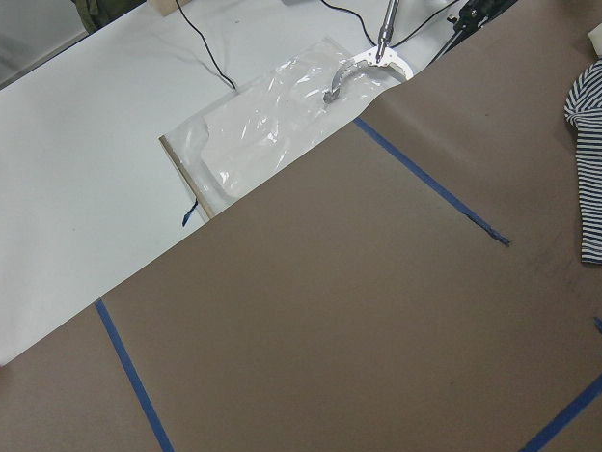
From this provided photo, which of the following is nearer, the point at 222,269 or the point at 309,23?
the point at 222,269

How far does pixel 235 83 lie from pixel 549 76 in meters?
0.52

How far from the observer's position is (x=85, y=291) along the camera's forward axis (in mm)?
677

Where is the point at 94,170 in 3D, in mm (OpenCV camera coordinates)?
(-366, -98, 794)

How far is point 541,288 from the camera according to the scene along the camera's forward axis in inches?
17.83

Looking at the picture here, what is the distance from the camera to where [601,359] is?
41.2cm

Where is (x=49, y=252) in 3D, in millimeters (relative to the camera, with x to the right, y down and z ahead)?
(-407, 43, 725)

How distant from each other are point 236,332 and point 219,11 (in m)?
0.74

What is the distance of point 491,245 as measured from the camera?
0.48 m

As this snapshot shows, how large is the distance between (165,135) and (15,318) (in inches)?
14.84

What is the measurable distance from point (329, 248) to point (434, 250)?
0.383 feet

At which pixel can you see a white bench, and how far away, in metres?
(88,156), 0.814 metres

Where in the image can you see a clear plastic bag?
(271,138)

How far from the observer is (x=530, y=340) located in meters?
0.43

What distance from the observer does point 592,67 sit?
56.5 centimetres

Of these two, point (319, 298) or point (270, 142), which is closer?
point (319, 298)

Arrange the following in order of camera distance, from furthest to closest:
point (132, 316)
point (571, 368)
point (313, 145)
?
point (313, 145)
point (132, 316)
point (571, 368)

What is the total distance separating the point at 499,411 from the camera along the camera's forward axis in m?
0.41

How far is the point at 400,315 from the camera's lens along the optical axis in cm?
46.7
